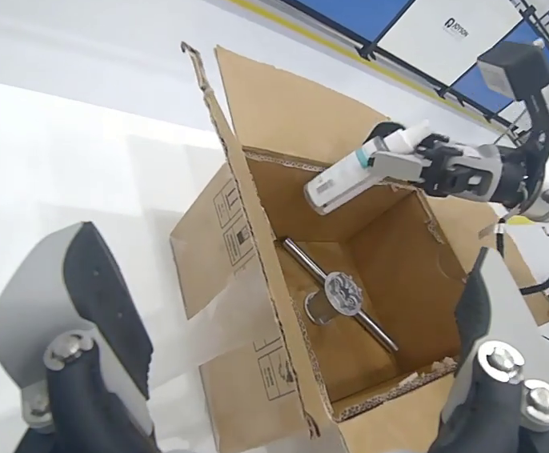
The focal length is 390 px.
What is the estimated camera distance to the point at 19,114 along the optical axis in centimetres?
41.8

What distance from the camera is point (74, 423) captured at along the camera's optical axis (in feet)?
0.222

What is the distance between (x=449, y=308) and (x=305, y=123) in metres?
0.300

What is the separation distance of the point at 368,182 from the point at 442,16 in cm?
336.3

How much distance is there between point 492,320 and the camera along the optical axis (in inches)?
3.62

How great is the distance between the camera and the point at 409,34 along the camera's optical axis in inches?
121.42

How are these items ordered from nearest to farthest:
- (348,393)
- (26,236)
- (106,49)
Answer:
(26,236), (348,393), (106,49)

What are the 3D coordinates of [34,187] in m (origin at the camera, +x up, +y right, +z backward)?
(0.039, -0.241, -0.386)

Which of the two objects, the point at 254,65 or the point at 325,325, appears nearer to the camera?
the point at 254,65

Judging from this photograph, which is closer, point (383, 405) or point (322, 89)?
point (383, 405)

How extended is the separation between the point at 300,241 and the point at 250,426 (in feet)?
0.930

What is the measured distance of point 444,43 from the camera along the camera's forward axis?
3.262m

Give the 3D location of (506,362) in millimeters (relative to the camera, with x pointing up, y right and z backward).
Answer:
(-30, 51, -81)

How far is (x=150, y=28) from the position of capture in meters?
1.675

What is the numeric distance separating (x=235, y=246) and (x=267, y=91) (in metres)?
0.169

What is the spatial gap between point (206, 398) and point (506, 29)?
4126 mm

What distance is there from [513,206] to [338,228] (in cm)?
24.0

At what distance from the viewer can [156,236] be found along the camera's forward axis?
1.440 ft

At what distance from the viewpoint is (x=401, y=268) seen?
1.756 feet

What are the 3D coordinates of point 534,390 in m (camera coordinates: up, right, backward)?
(-0.035, 0.056, -0.078)

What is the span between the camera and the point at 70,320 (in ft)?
0.267

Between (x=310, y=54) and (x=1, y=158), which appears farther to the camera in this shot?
(x=310, y=54)

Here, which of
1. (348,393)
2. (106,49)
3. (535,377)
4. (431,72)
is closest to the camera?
(535,377)
